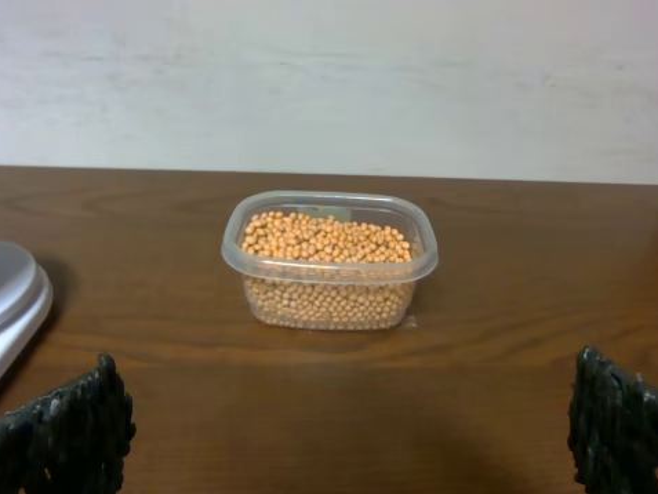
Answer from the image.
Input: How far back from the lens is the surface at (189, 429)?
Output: 27.7 cm
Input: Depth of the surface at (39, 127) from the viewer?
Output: 57.1 cm
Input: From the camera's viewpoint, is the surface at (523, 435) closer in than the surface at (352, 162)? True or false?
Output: true
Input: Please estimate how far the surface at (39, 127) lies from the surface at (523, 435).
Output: 63.1 cm
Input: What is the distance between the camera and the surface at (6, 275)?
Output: 33.7 cm
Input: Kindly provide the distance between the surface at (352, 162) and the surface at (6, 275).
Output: 41.3 cm
